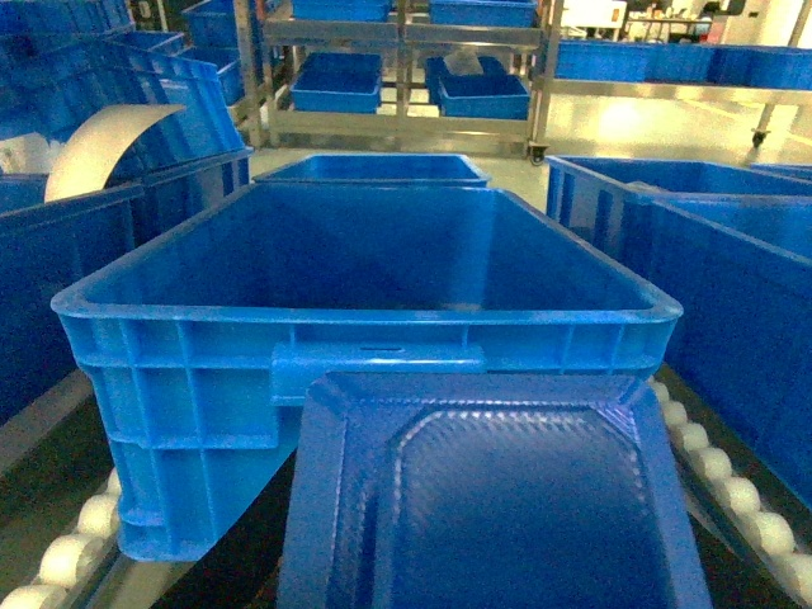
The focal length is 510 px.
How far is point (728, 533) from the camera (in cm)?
37.4
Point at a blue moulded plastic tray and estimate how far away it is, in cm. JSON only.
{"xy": [419, 478], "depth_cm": 6.7}
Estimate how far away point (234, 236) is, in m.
0.516
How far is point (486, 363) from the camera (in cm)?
25.5
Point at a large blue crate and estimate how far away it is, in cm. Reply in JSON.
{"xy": [204, 333], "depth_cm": 24.0}
